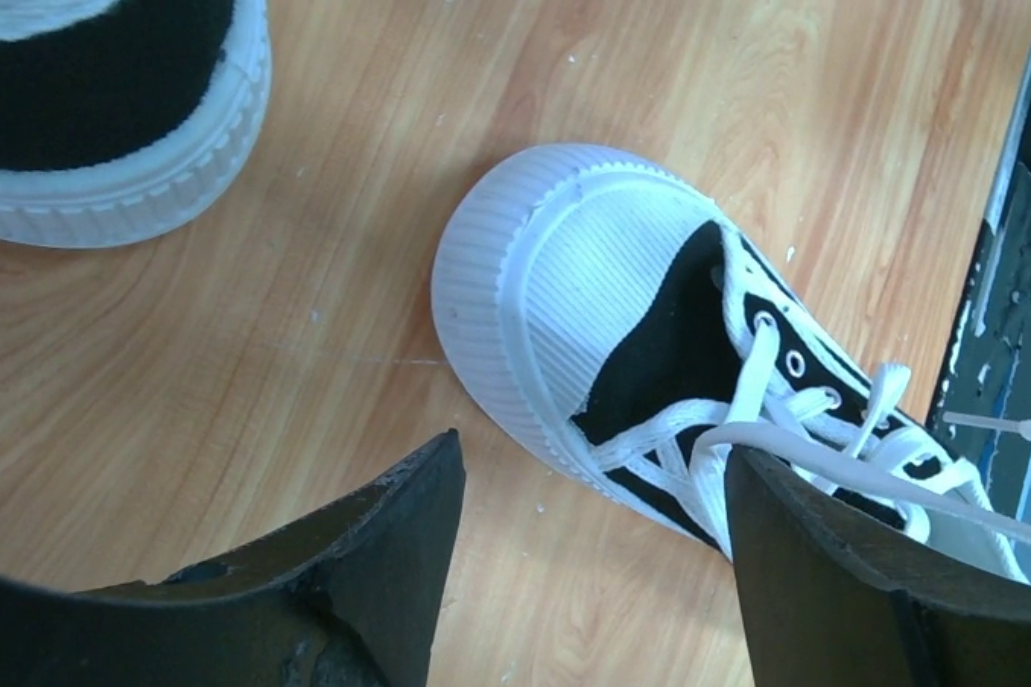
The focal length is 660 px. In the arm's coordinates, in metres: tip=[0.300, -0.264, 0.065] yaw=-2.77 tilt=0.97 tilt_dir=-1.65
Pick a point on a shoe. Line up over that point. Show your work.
Shoe: at (107, 91)
Spot straight below the gripper: (538, 433)
Offset right in the picture ~ -0.088 m
Offset up in the picture ~ 0.059 m
Picture right, in the arm's axes = (cos(yaw), sin(yaw)) = (cos(-2.77), sin(-2.77)) = (-0.932, -0.363)
Picture up, in the arm's axes = (-sin(yaw), cos(yaw)) = (0.363, -0.932)
Move = offset right * picture right + offset up * picture up = -0.088 * (-0.932, -0.363) + 0.059 * (0.363, -0.932) = (0.103, -0.023) m
Goal = tip + move = (0.300, -0.264) + (0.103, -0.023) = (0.403, -0.287) m
Distance to move = sqrt(0.103**2 + (-0.023)**2) = 0.106 m
Lined up to begin with (within 0.02 m)? 0.106 >= 0.02, so no
